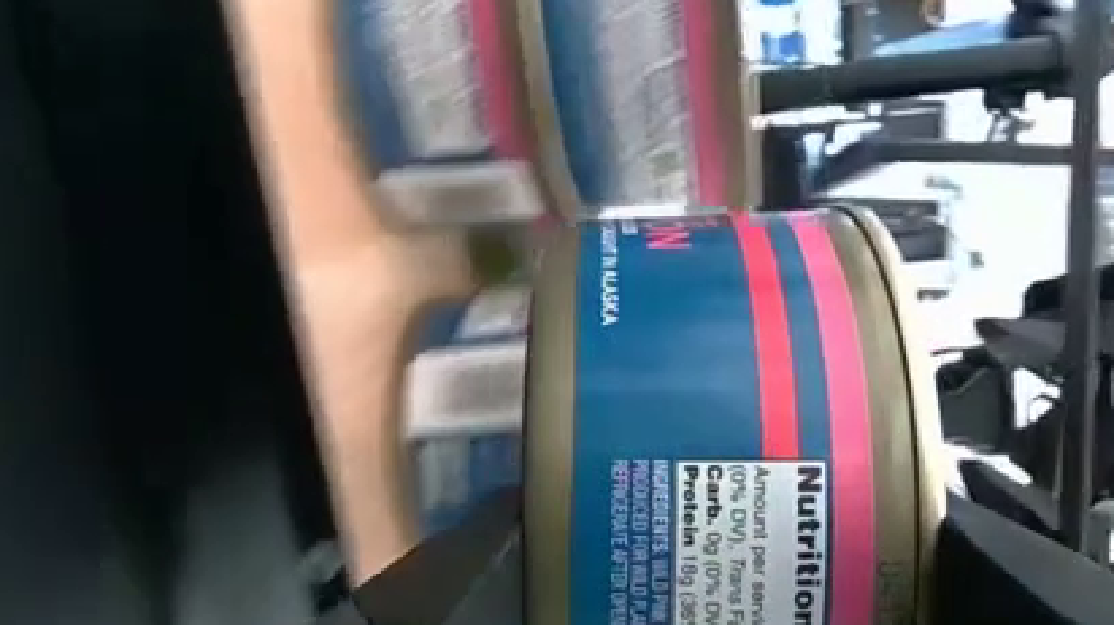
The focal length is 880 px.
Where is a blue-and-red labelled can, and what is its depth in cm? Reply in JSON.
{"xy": [736, 447], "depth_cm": 9.1}
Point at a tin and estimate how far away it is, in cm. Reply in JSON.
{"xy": [436, 4], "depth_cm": 16.8}
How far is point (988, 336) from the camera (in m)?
0.43
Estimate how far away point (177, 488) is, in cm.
17.5
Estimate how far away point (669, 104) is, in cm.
17.3
